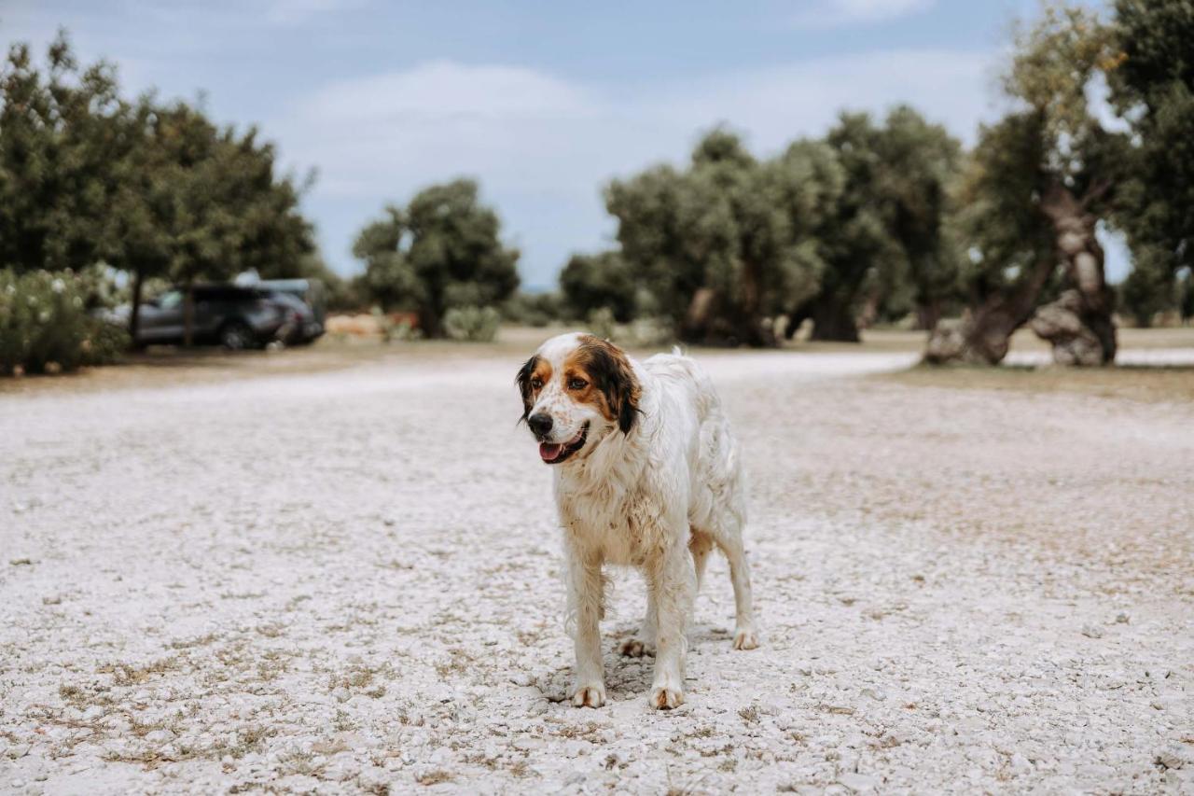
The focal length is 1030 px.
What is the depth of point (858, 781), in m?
3.496
